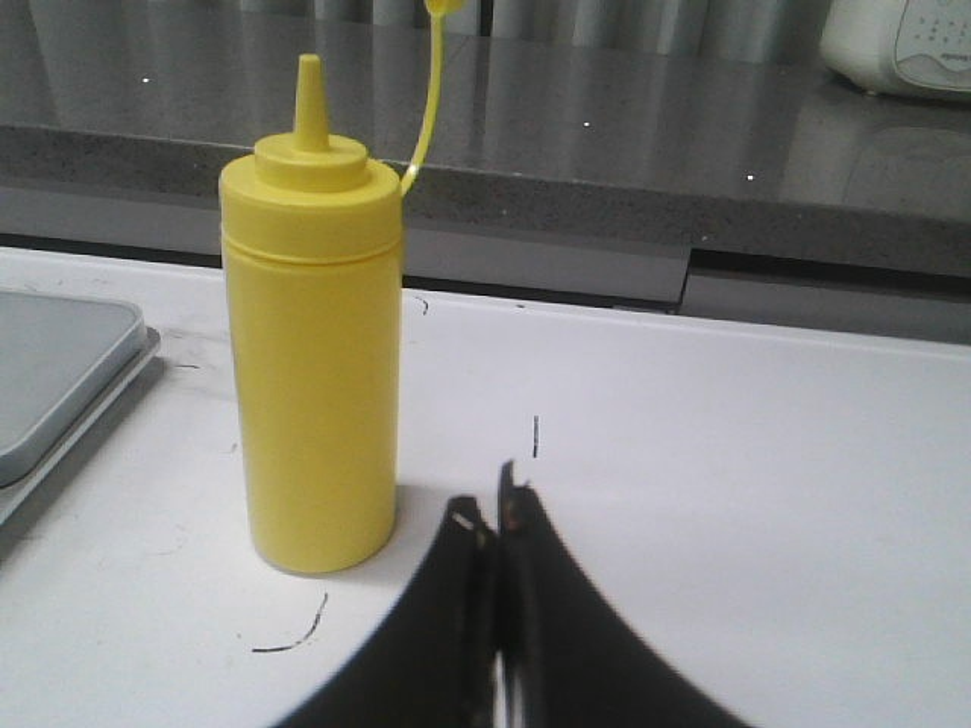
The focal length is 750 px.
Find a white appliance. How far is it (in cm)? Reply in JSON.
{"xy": [898, 43], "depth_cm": 79.7}
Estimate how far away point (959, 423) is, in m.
0.450
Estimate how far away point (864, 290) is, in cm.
53.3
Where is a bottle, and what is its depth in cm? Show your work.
Position in the image: (311, 357)
Edge pixels: (224, 267), (400, 290)
Apparent size = √((400 - 224)² + (290 - 267)²) = 177 px
Real size ≈ 6.0 cm
Depth = focal length × real size / apparent size = 750 × 6.0 / 177 = 25.4 cm
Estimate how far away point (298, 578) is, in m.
0.308
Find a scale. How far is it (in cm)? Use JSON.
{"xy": [61, 372], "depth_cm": 35.9}
